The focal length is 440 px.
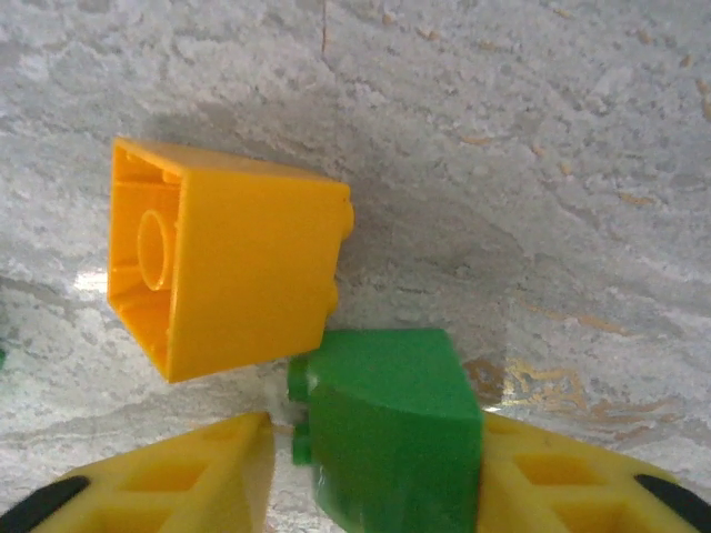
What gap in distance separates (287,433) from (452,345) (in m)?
0.044

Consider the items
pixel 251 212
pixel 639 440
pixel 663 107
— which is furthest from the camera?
pixel 639 440

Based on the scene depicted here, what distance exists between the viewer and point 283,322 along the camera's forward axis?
74 millimetres

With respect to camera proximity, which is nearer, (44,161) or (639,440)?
(44,161)

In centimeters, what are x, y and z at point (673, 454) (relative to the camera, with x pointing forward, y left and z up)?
(10.5, -7.8, -4.6)

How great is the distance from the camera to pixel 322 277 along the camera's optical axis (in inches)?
2.98

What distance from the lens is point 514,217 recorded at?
0.289 feet

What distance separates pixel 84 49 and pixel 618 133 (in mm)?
101

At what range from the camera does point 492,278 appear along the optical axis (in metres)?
0.092

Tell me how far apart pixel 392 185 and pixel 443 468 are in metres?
0.052

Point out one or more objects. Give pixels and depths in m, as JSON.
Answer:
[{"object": "orange-yellow brick", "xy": [239, 261], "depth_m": 0.064}, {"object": "green brick", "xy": [389, 433], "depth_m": 0.072}, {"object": "marbled table", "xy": [556, 133], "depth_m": 0.083}]

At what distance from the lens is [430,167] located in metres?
0.085

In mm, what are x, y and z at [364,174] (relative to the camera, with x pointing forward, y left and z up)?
(85, -2, 18)

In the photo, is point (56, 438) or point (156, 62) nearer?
point (156, 62)

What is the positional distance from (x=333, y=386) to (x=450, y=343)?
28 mm

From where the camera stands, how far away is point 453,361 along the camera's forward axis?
85mm

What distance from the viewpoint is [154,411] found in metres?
0.100

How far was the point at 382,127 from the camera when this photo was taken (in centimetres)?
8.3
